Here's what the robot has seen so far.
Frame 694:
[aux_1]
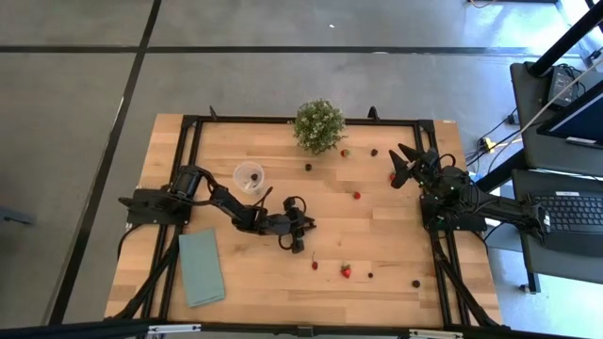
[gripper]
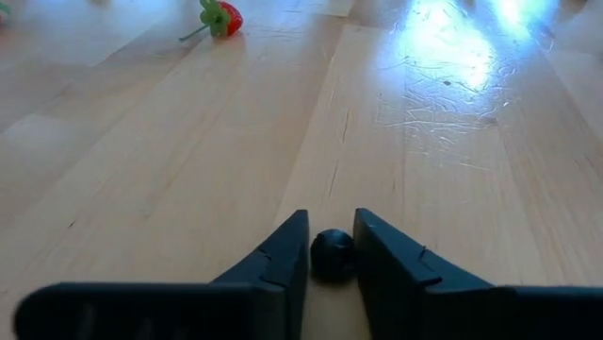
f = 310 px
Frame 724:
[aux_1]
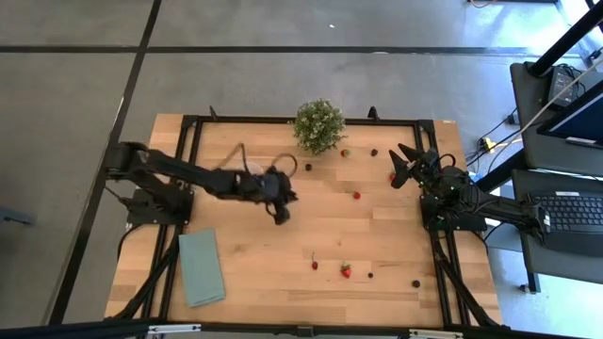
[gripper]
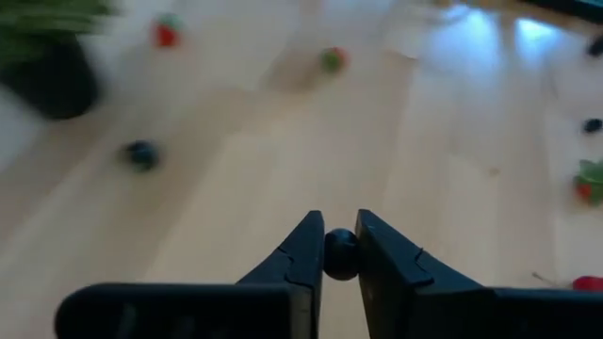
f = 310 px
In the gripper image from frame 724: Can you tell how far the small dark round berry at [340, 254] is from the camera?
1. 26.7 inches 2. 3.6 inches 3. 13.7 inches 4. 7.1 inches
2.
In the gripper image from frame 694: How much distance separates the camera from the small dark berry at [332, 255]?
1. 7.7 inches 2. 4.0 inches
2.
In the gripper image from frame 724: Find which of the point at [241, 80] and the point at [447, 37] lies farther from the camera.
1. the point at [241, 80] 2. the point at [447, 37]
2.
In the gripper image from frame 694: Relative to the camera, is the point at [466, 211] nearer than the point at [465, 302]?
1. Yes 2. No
2.
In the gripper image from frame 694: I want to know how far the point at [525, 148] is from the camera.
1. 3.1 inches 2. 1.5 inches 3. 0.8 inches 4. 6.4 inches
4.
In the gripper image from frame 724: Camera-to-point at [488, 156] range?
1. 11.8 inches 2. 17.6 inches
1.
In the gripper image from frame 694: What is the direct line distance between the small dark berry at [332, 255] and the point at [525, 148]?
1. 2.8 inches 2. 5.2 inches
2.
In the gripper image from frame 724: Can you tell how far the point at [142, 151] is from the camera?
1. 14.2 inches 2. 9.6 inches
2.
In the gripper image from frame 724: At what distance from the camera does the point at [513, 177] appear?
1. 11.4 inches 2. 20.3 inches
1.
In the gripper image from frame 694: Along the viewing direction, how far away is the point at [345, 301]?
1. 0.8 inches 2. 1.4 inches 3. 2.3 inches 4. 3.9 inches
4.
